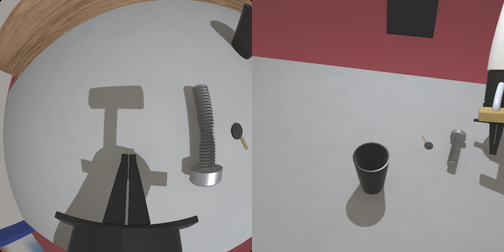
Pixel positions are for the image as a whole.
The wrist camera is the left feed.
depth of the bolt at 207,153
Around 8.5 centimetres.
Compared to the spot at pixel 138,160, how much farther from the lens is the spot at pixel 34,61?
Around 11.9 centimetres.
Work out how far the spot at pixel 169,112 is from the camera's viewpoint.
Around 12.4 centimetres.
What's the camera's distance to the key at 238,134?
Around 9.2 centimetres.
